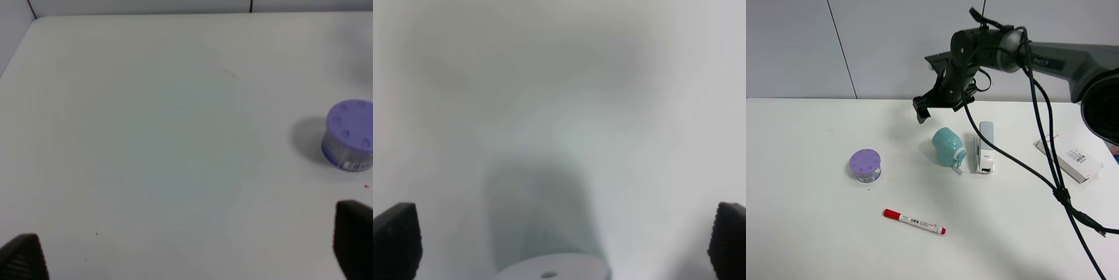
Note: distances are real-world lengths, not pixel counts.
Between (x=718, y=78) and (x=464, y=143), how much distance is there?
15.8 cm

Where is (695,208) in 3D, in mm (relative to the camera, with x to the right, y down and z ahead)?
(85, 41, 220)

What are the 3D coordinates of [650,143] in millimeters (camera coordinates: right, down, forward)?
(56, 1, 215)

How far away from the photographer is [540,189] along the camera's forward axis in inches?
8.76

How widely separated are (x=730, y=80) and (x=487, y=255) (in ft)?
0.595

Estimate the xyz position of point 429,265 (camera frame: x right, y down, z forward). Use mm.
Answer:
(-83, 80, 230)

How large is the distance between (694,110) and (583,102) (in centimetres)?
6.6

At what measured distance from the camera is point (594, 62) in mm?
212

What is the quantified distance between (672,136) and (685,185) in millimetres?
32

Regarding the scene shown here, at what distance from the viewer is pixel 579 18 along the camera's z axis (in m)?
0.211

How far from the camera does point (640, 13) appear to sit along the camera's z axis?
0.207m

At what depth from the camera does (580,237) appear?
225 millimetres

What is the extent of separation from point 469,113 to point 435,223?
7.5 centimetres

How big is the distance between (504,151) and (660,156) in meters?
0.097

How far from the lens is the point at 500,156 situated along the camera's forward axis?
0.223 meters

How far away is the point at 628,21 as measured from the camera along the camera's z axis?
0.208 m

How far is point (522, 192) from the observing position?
22.3cm

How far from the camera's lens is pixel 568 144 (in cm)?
21.9
